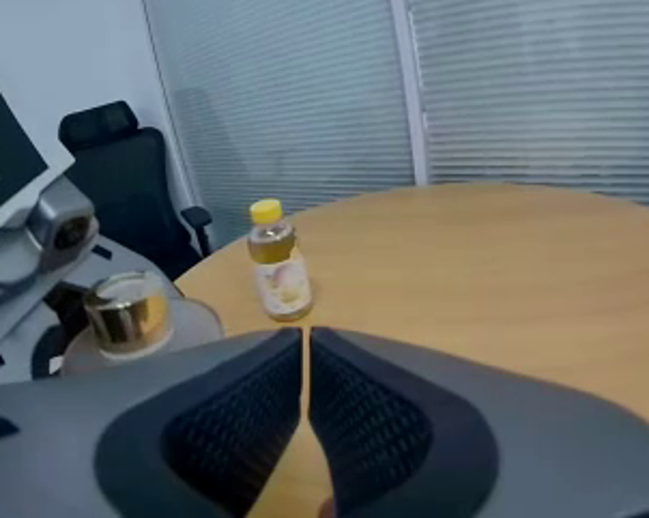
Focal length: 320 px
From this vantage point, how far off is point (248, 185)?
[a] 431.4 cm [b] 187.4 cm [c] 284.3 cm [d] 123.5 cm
d
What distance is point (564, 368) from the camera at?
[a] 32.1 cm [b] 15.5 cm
a
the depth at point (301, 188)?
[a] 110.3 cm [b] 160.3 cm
a
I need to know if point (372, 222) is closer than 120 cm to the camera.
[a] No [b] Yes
b
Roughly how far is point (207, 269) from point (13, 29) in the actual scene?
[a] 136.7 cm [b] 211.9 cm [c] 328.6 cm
a
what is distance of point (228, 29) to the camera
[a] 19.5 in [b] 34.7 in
b
